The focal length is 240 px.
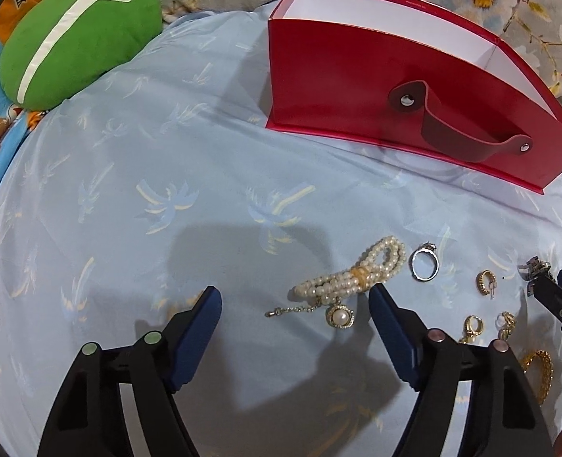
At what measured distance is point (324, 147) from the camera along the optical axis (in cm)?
17.0

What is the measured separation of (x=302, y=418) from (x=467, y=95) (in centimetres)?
22.1

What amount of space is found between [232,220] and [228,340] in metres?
0.07

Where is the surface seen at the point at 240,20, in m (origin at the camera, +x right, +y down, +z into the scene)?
(-0.070, -0.334, 0.284)

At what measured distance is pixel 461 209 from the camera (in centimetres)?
14.7

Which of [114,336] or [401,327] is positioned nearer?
[401,327]

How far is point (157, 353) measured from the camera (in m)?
0.07

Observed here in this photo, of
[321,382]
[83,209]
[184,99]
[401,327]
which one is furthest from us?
[184,99]

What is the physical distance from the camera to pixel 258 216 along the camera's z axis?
0.483ft

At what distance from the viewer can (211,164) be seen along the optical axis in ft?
0.55

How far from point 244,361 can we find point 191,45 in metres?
0.38

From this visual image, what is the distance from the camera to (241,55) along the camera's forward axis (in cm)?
25.0

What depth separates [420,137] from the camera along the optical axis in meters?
0.16

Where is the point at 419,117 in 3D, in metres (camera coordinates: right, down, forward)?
(0.100, -0.081, 0.144)

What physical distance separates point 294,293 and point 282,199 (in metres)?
0.06

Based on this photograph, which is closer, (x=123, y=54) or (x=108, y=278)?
(x=108, y=278)

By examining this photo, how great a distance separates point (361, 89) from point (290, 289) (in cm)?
13.4

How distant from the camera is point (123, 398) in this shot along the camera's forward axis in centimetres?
9.4

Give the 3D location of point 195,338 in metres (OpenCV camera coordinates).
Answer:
(-0.033, 0.042, 0.082)

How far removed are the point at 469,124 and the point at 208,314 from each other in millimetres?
212

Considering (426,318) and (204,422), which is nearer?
(204,422)

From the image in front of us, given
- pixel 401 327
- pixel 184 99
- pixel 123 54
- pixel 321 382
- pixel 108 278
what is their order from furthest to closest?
pixel 123 54, pixel 184 99, pixel 108 278, pixel 321 382, pixel 401 327

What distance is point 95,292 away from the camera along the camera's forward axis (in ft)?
0.41
